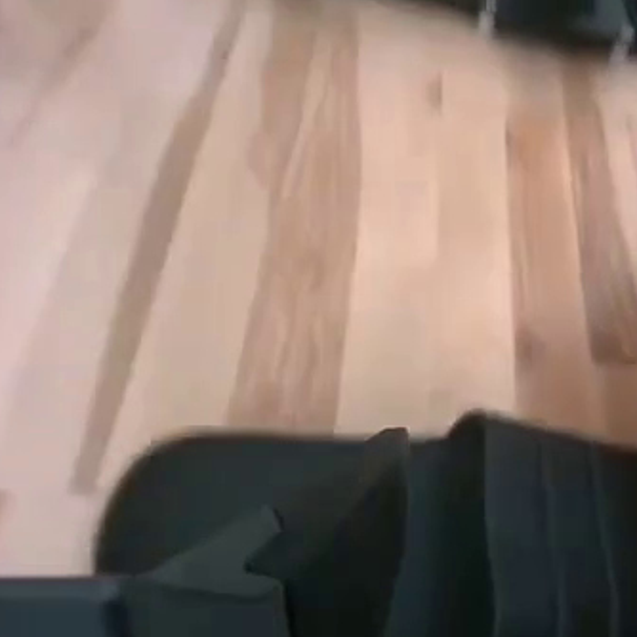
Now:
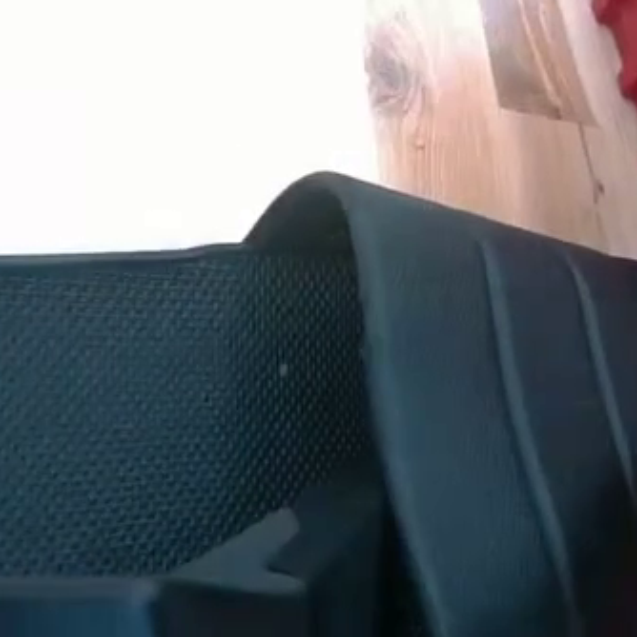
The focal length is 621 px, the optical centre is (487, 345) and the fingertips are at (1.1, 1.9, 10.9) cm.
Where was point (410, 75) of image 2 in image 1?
[538, 348]
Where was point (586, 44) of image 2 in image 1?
out of view
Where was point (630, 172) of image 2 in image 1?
out of view
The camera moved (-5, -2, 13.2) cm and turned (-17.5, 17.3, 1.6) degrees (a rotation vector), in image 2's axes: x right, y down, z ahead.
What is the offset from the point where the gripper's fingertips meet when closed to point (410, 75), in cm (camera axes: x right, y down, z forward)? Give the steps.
Same point in image 1: (538, 348)
Lens distortion: small
Corrected for the turn = (538, 348) rotated by (17.5, -17.3, -1.6) degrees = (342, 150)
Shift in y = 150 − 75 = 75 px
Pixels from centre = 150 − 345 = -195 px
Depth = (focal length × move down − pixels from centre × move ahead) / shift = (621 × (-2) − (-195) × 13.2) / 75 = (-1242 − (-2574)) / 75 = 1332 / 75 = 17.8 cm
Right of the camera = (x − centre x) × depth / focal length = (410 − 487) × 17.8 / 621 = -2.2 cm
Down from the camera = (y − centre y) × depth / focal length = (75 − 345) × 17.8 / 621 = -7.7 cm
From the fingertips = (right, down, depth) − fingertips = (-2.2, -7.7, 17.8) − (1.1, 1.9, 10.9) = (-3.3, -9.6, 6.9) cm
Would closing now pinch that exact spot? no
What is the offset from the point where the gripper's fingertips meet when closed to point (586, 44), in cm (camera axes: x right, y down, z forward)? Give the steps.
Same point in image 1: out of view, so can't triangulate
Estimated depth ≈ 22.3 cm
Right of the camera = (x − centre x) × depth / focal length = (586 − 487) × 22.3 / 621 = 3.6 cm
Down from the camera = (y − centre y) × depth / focal length = (44 − 345) × 22.3 / 621 = -10.8 cm
From the fingertips = (right, down, depth) − fingertips = (3.6, -10.8, 22.3) − (1.1, 1.9, 10.9) = (2.5, -12.7, 11.4) cm
Would closing now pinch that exact spot? no
